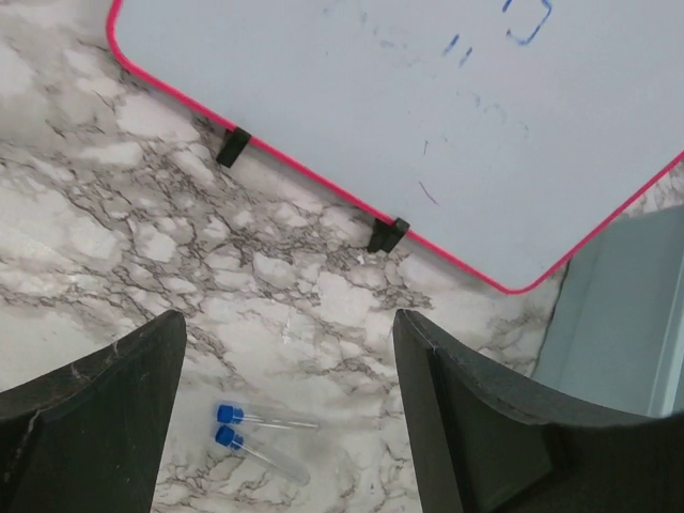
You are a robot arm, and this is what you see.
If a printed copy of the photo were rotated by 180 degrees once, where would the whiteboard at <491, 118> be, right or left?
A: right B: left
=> B: left
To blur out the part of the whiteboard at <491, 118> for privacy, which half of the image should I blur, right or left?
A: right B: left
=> A: right
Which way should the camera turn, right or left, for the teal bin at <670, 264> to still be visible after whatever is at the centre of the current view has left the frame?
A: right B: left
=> A: right
